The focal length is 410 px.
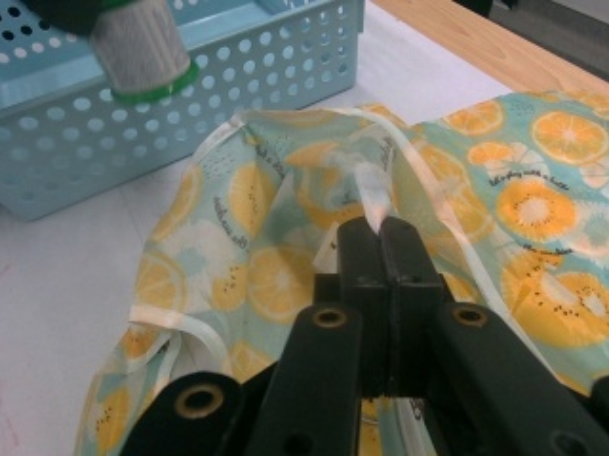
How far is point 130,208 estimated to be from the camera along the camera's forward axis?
293mm

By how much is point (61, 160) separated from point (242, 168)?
14.6 centimetres

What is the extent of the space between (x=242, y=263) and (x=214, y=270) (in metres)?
0.01

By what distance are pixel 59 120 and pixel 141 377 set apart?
162 mm

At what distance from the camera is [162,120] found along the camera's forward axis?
284 millimetres

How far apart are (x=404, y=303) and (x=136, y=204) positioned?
10.08 inches

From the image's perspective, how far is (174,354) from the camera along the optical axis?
18.0 cm

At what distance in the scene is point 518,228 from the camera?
23.8 centimetres

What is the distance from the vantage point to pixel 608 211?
22.8cm

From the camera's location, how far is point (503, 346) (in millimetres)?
63

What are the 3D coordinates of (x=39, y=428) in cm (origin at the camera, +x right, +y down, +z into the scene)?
(-12.9, 9.8, 21.0)

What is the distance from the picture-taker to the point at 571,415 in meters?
0.05

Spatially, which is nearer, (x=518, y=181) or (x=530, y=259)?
(x=530, y=259)

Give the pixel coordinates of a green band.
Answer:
(160, 92)

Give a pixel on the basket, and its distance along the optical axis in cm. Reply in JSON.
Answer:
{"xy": [248, 90], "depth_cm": 29.8}

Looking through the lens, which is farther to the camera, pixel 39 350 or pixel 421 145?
pixel 421 145

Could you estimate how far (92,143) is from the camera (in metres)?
0.27

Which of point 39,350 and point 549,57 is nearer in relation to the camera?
point 39,350

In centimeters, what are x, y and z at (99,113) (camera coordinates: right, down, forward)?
(-12.4, -7.0, 26.0)

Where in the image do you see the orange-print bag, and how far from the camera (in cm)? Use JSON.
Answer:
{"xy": [543, 190], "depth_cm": 24.4}
